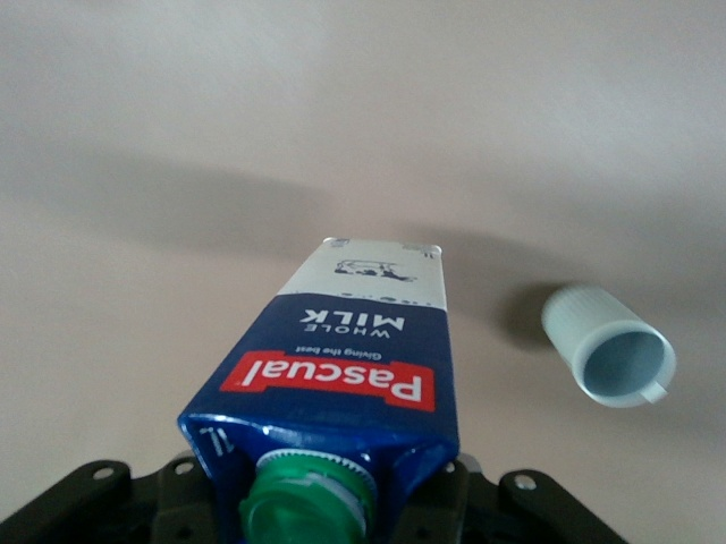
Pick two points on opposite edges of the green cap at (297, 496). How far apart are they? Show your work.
True size ≈ 2.9 cm
Opposite edges: (247, 496), (373, 496)
Size in the image = 373 - 247 = 126 px
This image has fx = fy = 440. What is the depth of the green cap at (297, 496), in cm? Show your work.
Distance = focal length × true size / size in the image = 440 × 2.9 / 126 = 10.1 cm
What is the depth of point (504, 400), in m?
0.523
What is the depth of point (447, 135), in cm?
41.4
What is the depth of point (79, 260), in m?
0.476
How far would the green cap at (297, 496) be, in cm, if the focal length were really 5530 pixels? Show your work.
Distance = focal length × true size / size in the image = 5530 × 2.9 / 126 = 127.3 cm
